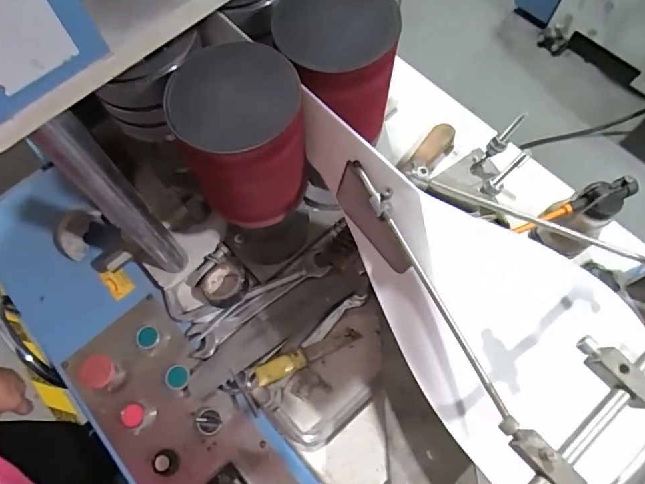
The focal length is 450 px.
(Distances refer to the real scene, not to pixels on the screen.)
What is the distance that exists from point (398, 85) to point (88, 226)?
48.6cm

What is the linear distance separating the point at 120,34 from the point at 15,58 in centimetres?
6.7

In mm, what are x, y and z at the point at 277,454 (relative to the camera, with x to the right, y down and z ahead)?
(-52, 244, 515)

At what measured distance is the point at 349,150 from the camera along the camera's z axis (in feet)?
1.264

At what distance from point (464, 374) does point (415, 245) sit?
10.9cm

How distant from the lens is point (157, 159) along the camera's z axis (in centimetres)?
58.1

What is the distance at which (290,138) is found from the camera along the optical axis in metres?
0.355

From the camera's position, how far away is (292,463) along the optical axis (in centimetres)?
51.2

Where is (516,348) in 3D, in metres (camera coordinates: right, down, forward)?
(0.160, 0.088, 0.382)

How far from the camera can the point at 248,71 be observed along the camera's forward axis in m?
0.367

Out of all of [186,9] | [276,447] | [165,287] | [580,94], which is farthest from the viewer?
[580,94]

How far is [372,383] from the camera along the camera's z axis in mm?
532

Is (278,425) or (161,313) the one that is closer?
(278,425)

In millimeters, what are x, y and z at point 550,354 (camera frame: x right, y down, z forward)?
(193, 95, 394)

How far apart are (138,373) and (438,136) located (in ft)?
1.682

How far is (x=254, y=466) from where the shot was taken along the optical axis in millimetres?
511

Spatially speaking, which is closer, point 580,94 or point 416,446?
point 416,446

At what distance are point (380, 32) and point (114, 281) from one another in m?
0.446

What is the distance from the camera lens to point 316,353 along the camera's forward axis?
0.550 metres

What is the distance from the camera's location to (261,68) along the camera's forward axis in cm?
36.6

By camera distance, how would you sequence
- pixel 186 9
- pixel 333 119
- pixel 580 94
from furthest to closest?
pixel 580 94 > pixel 333 119 > pixel 186 9

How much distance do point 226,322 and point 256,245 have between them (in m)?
0.105

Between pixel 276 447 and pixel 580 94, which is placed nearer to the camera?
pixel 276 447
